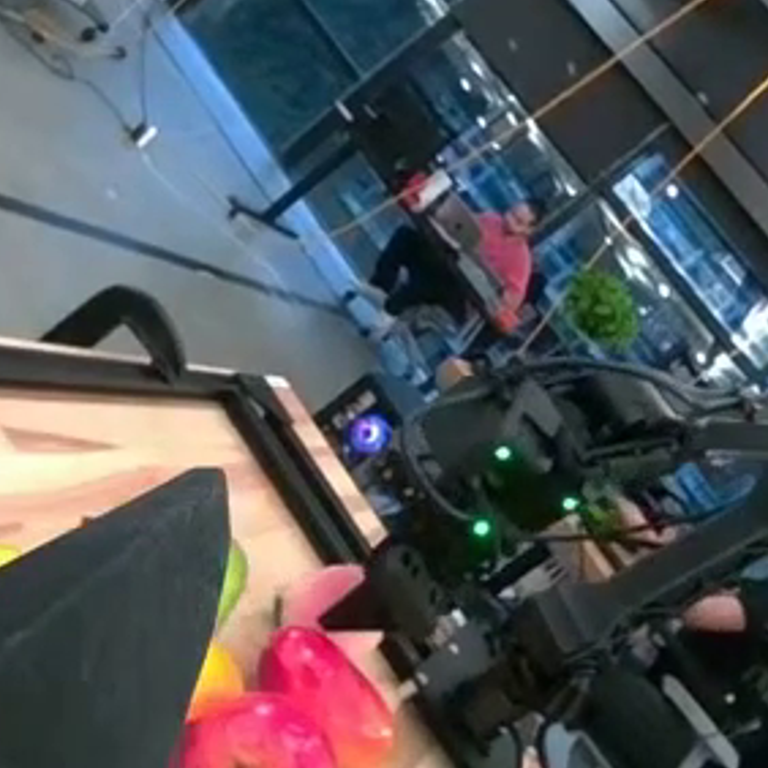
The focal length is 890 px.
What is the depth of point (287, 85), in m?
4.82
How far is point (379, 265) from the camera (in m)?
4.48
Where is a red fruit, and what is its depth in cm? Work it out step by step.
Pixel: (311, 674)
Edges: (272, 636), (385, 758)
Span in pixels = √((385 - 272)² + (758 - 636)²) = 166 px
Real span ≈ 11.0 cm
Depth = focal length · real span / span in pixels = 890 · 11.0 / 166 = 59.0 cm
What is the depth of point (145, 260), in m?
3.21
